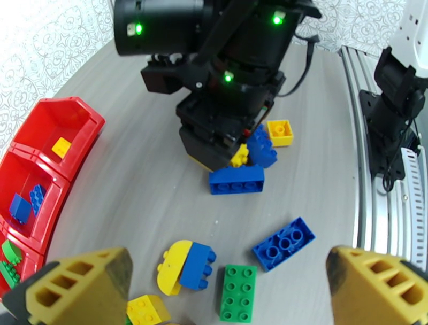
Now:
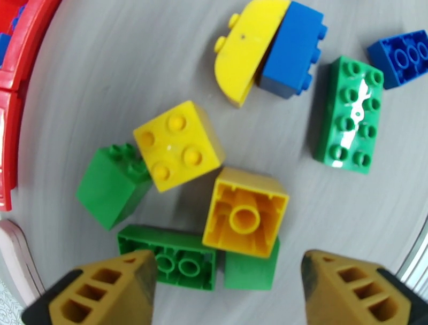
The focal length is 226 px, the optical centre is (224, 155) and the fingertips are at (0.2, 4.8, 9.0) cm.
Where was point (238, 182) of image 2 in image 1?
out of view
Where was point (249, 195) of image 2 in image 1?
out of view
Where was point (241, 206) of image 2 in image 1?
out of view
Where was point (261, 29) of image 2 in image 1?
[177, 260]
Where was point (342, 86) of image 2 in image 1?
[225, 282]
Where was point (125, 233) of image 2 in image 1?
out of view
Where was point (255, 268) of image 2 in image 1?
out of view
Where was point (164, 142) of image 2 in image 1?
[137, 311]
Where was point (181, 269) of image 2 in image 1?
out of view
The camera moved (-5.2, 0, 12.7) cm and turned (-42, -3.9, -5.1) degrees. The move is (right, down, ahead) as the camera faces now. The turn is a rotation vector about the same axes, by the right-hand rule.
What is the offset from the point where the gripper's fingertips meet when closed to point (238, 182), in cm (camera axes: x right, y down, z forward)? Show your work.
Match in image 1: out of view, so can't triangulate
Depth by eye ≈ 9.7 cm
Right of the camera = (x - centre x) · depth / focal length = (238 - 224) · 9.7 / 226 = 0.6 cm
Down from the camera = (y - centre y) · depth / focal length = (182 - 155) · 9.7 / 226 = 1.2 cm
Offset = (right, down, depth) - fingertips = (0.6, 1.2, 9.7) - (0.2, 4.8, 9.0) = (0.4, -3.6, 0.7) cm
If I closed now, would that point be between the fingertips? no
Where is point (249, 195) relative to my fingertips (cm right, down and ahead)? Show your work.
Match in image 1: out of view, so can't triangulate
Depth by eye ≈ 10.3 cm
Right of the camera = (x - centre x) · depth / focal length = (249 - 224) · 10.3 / 226 = 1.1 cm
Down from the camera = (y - centre y) · depth / focal length = (195 - 155) · 10.3 / 226 = 1.8 cm
Offset = (right, down, depth) - fingertips = (1.1, 1.8, 10.3) - (0.2, 4.8, 9.0) = (0.9, -3.0, 1.3) cm
If I closed now, would that point be between the fingertips? no
